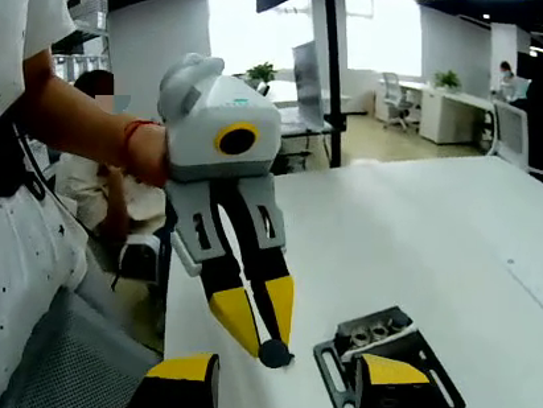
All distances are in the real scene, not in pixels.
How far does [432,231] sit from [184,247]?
485 millimetres

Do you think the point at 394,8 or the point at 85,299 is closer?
the point at 85,299

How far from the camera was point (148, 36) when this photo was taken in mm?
3391

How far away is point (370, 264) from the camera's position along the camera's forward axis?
0.422 metres

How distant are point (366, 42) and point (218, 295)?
16.048ft

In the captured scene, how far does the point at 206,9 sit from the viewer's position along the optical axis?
11.073 ft

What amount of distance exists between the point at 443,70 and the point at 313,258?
5.478 metres

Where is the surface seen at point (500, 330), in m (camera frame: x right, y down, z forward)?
(0.322, 0.172, 0.266)

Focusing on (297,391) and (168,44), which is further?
(168,44)

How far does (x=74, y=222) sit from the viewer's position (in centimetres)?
26.4

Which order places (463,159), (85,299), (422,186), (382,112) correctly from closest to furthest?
(85,299) → (422,186) → (463,159) → (382,112)

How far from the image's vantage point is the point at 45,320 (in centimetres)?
18.4

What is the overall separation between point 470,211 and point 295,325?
0.497 m

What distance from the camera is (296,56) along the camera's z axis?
85.8cm

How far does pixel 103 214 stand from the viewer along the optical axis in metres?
0.769

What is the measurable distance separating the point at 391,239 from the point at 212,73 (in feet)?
1.388

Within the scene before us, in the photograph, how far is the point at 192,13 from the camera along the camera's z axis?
3366 millimetres

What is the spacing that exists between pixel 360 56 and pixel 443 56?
1.769m

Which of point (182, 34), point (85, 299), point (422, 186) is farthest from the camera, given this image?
point (182, 34)

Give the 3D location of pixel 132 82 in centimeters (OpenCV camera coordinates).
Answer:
(-211.8, -189.4, 364.0)

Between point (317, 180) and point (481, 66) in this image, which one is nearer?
point (317, 180)

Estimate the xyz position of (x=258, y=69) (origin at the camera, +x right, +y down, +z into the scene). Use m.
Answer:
(-0.150, -1.483, 2.831)

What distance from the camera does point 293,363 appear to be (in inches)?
11.24
